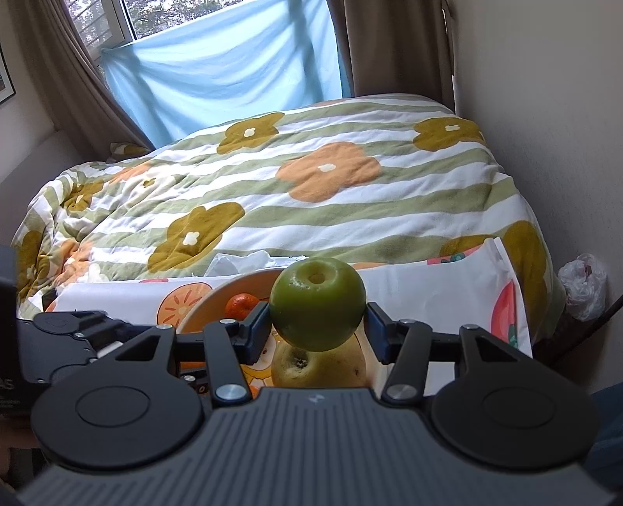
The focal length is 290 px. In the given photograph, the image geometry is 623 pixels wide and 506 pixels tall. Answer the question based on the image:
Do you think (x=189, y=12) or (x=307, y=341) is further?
(x=189, y=12)

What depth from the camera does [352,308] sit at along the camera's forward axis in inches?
4.87

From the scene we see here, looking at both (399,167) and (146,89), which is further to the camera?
(146,89)

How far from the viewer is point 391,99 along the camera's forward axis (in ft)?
3.42

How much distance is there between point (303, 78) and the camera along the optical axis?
1.31m

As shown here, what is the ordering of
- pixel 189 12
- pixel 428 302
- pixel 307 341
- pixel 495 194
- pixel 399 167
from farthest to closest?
pixel 189 12 > pixel 399 167 > pixel 495 194 > pixel 428 302 > pixel 307 341

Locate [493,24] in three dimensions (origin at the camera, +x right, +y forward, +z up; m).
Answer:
(0.572, 0.593, 0.691)

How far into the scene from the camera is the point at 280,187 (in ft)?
2.50

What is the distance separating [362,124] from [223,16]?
0.94 m

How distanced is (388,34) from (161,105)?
1245 millimetres

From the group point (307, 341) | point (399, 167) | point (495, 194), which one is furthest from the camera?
point (399, 167)

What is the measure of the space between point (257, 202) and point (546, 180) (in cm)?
82.3

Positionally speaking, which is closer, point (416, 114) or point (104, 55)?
point (416, 114)

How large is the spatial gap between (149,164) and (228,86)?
0.59m

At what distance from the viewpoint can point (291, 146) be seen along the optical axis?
917 millimetres

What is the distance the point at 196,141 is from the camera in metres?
1.14

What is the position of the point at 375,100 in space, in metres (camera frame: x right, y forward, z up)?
(0.238, 1.038, 0.552)

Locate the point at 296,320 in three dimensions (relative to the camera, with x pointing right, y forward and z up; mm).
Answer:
(-8, 123, -35)

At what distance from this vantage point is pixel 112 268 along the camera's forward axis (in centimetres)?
72.0

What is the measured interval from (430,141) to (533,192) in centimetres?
37.2

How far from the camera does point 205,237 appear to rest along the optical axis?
0.70m

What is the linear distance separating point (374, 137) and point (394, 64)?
561 millimetres

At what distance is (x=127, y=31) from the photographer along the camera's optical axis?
1007 millimetres
